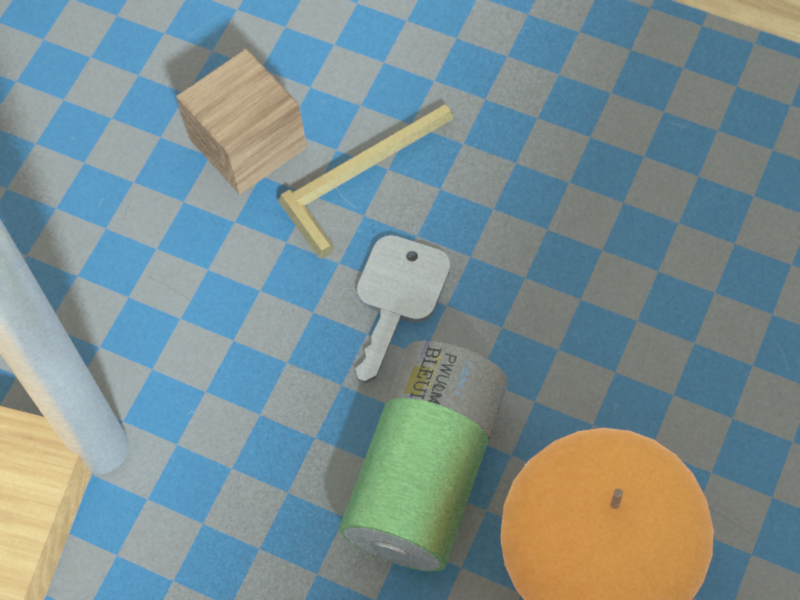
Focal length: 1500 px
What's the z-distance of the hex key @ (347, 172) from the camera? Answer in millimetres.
About 506 mm.
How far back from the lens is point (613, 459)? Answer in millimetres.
About 409 mm.
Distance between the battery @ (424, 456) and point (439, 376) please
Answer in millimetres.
About 25 mm.
